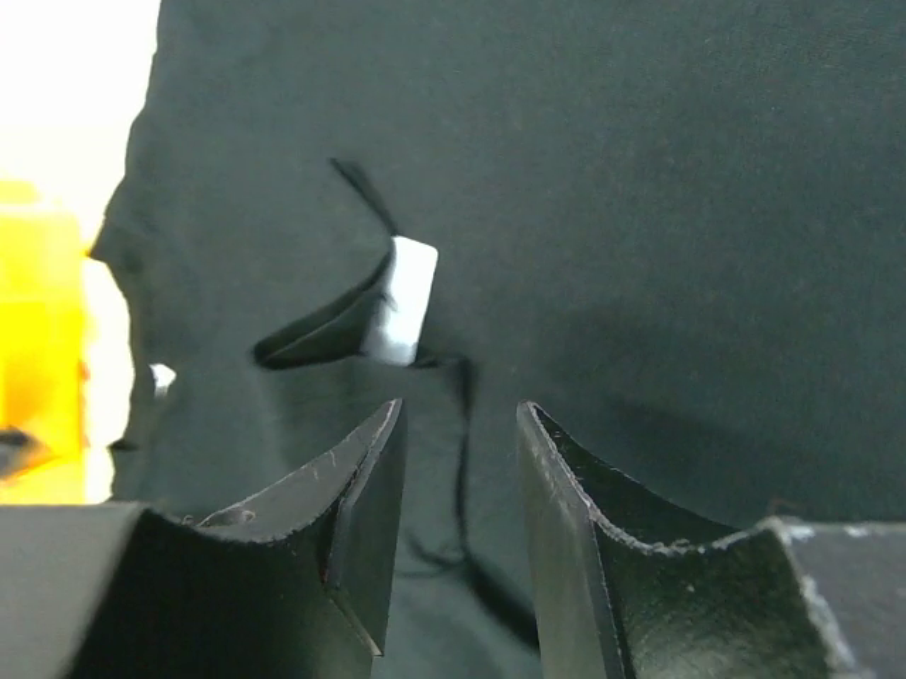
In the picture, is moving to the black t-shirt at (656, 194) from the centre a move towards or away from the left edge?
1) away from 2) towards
1) away from

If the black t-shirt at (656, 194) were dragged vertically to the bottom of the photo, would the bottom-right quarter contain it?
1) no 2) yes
2) yes

